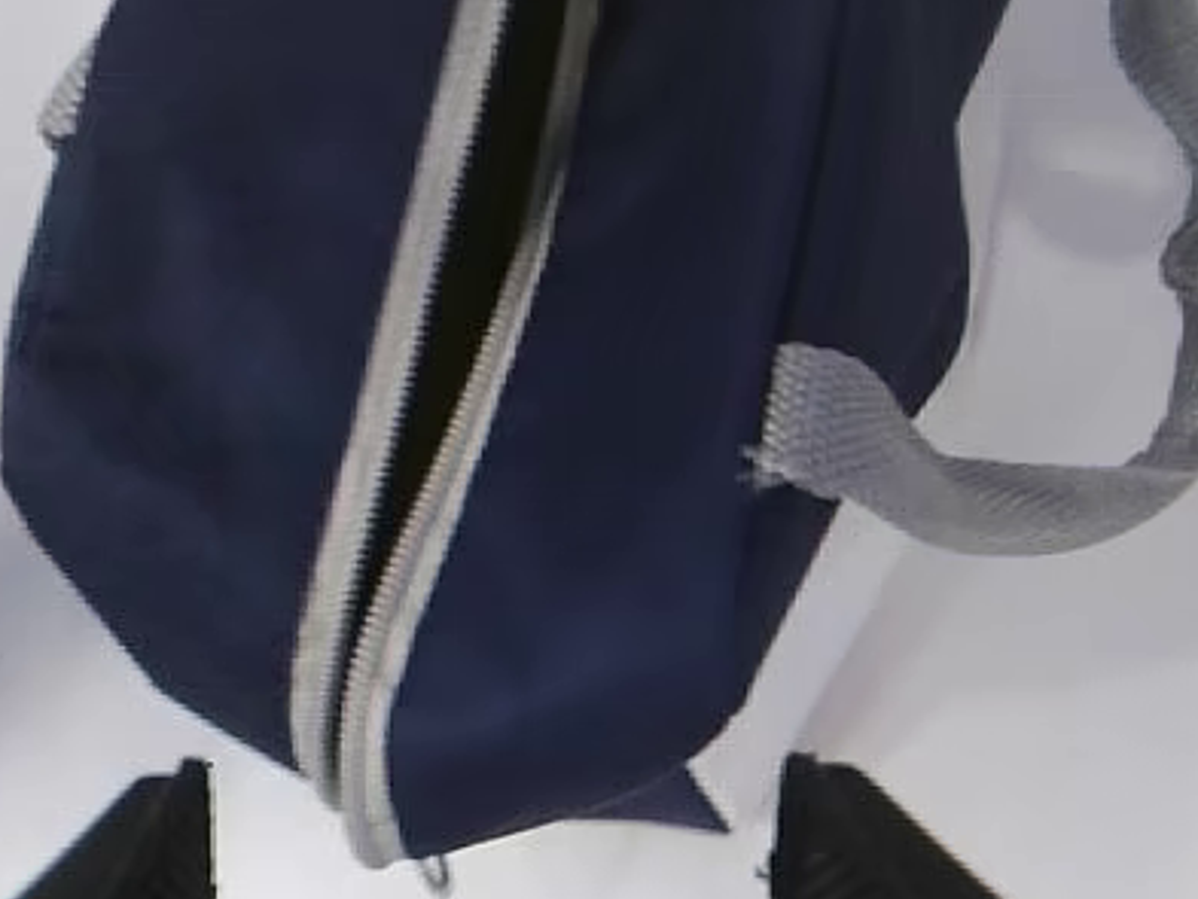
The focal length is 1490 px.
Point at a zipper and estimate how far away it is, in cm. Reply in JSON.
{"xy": [480, 214], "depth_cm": 22.4}
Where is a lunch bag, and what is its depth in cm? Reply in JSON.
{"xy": [495, 281], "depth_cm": 22.3}
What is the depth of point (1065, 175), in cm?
39.8
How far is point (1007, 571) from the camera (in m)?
0.379
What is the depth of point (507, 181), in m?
0.224
